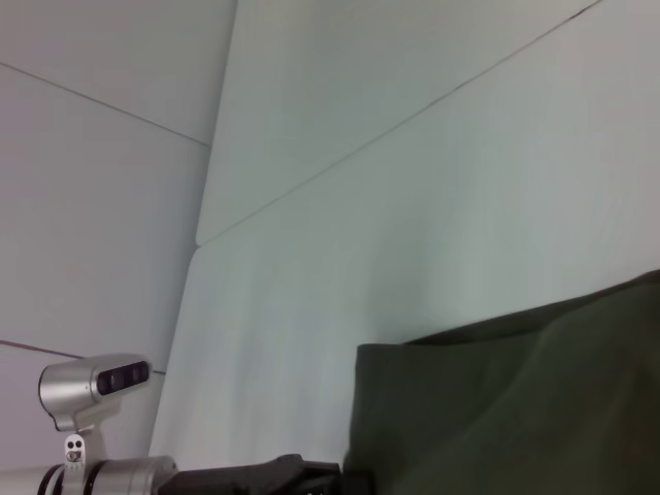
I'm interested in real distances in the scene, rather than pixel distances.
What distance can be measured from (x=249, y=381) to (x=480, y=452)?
373 millimetres

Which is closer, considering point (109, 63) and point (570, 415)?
point (570, 415)

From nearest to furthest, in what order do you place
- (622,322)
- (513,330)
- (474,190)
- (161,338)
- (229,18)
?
(622,322)
(513,330)
(474,190)
(161,338)
(229,18)

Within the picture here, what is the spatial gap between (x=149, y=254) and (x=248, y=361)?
1.233ft

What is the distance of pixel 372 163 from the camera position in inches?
23.28

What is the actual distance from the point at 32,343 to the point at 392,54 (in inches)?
25.28

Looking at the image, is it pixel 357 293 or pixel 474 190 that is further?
pixel 357 293

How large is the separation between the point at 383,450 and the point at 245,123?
629 millimetres

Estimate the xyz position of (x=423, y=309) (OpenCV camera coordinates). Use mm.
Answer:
(65, 45, 466)

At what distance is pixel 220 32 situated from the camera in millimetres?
1166

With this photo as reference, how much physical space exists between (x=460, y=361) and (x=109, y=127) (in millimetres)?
797

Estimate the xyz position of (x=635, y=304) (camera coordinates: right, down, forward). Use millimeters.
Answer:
(151, 28, 319)

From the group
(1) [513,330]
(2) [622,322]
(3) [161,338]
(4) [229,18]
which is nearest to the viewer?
(2) [622,322]

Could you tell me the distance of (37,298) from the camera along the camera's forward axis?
35.59 inches

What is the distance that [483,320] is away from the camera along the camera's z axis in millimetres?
411

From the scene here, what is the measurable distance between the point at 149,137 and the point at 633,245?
873 millimetres

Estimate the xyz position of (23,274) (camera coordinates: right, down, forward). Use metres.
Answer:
(-0.446, 0.036, 0.900)

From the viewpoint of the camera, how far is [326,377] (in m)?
0.55

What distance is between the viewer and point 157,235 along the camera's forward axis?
102.0 cm

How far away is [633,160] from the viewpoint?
0.35 m

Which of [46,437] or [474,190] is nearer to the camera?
[474,190]

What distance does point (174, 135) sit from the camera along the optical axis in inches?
42.28

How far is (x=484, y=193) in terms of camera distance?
447mm
